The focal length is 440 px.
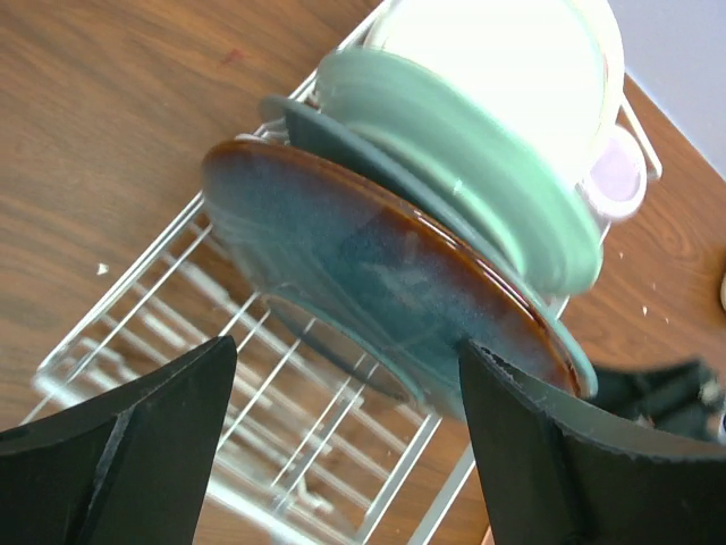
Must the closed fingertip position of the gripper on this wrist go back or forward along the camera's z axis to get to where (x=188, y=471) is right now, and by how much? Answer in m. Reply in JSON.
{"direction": "back", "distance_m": 0.038}

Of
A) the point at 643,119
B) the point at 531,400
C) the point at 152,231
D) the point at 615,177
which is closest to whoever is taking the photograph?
the point at 531,400

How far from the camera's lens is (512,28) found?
267 millimetres

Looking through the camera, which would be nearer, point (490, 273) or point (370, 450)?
point (490, 273)

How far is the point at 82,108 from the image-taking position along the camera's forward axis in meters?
0.301

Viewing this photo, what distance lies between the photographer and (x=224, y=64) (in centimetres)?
34.4

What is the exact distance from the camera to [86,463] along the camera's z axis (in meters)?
0.070

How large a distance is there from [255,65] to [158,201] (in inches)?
5.34

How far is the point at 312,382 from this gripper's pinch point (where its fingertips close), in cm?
24.5

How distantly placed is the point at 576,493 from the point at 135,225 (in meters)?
0.328

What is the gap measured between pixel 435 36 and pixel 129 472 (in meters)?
0.271

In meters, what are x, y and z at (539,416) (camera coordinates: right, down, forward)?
(0.032, 0.026, 0.083)

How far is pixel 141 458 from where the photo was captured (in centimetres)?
8.7

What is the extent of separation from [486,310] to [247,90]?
29.4 cm

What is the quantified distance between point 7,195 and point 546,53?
0.354m

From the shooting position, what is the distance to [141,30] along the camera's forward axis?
1.041 ft

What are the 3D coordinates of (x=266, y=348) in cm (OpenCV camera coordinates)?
(-8.5, 5.9, 36.2)

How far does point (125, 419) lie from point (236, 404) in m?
0.286

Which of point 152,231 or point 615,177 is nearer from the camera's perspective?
point 152,231

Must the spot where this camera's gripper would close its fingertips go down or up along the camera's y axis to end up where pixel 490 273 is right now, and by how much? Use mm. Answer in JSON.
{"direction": "up", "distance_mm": 25}

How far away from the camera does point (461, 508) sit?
45.8 centimetres

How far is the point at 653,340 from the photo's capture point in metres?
0.614

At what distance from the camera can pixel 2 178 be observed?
0.924ft

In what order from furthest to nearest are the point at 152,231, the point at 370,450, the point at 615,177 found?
1. the point at 370,450
2. the point at 615,177
3. the point at 152,231

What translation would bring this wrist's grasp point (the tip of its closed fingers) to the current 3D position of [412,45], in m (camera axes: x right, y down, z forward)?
(0.033, -0.162, 0.115)

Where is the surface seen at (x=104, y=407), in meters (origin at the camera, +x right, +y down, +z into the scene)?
(-0.053, 0.026, 0.088)

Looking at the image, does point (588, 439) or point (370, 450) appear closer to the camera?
point (588, 439)
